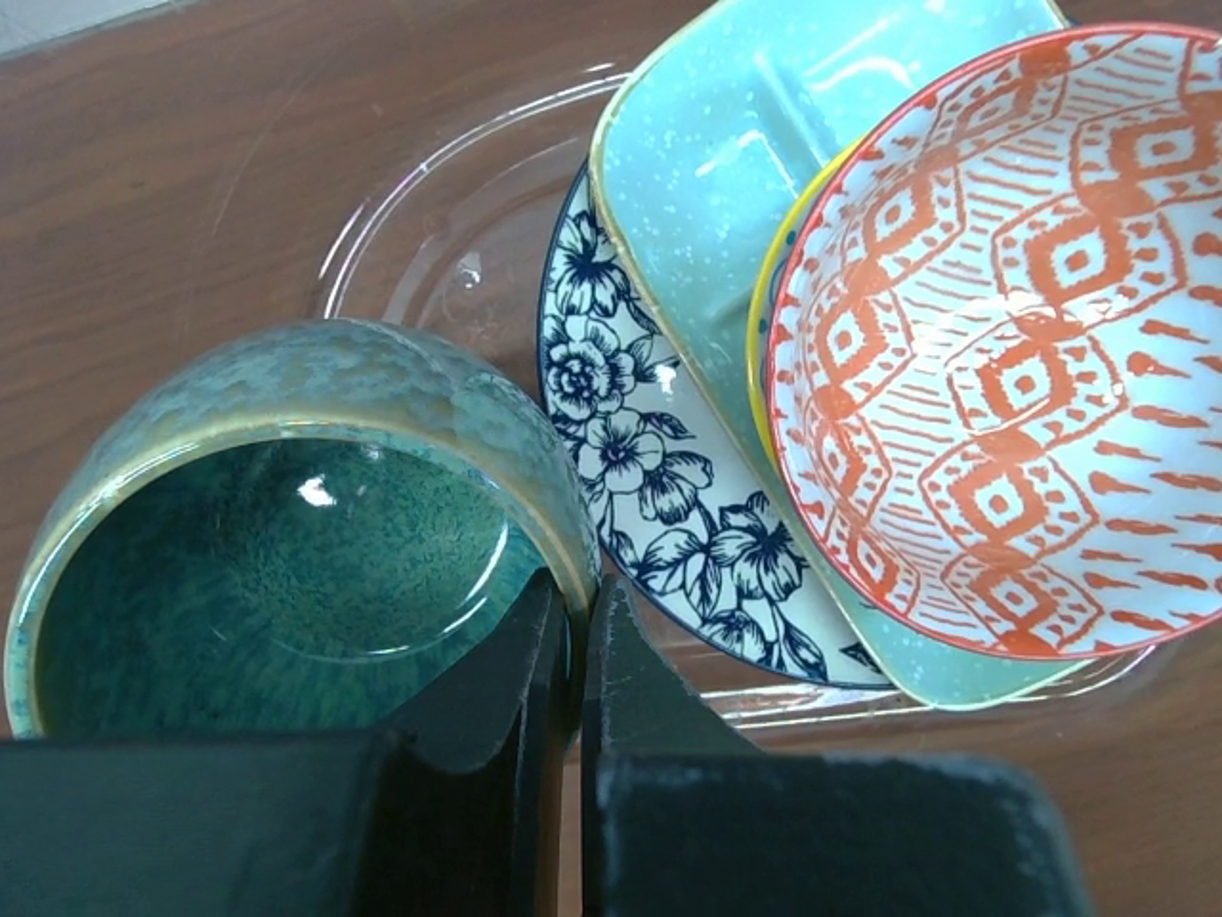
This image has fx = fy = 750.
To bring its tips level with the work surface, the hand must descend 14.3 centimetres.
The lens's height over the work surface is 28.9 centimetres.
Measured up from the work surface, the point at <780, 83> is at 6.3 centimetres.
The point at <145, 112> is 0.0 centimetres above the work surface.
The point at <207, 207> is 0.0 centimetres above the work surface.
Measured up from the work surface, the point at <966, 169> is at 12.2 centimetres.
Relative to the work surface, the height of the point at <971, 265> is 10.7 centimetres.
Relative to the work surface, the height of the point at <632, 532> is 5.2 centimetres.
